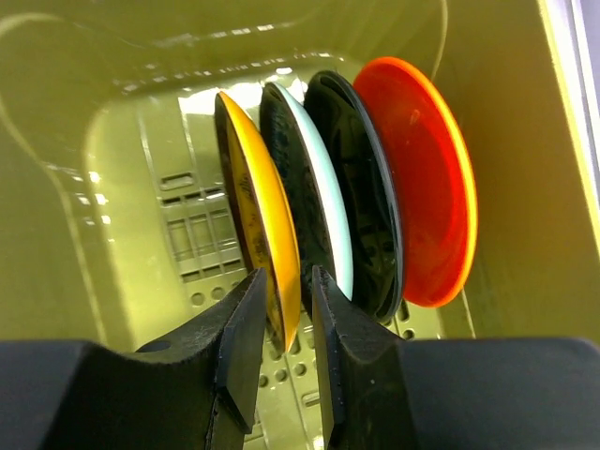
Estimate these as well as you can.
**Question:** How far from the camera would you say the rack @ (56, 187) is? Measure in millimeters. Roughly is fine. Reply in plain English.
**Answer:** The range from the camera to the rack @ (56, 187) is 215 mm.

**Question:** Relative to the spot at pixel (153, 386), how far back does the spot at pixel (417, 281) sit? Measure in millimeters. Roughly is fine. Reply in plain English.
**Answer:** The camera's distance to the spot at pixel (417, 281) is greater than its distance to the spot at pixel (153, 386) by 164 mm.

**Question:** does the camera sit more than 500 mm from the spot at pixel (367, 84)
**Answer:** Nope.

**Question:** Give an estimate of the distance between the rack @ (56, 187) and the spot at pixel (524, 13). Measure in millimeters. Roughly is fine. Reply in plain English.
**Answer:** Measured in 3D, the distance from the rack @ (56, 187) to the spot at pixel (524, 13) is 260 mm.

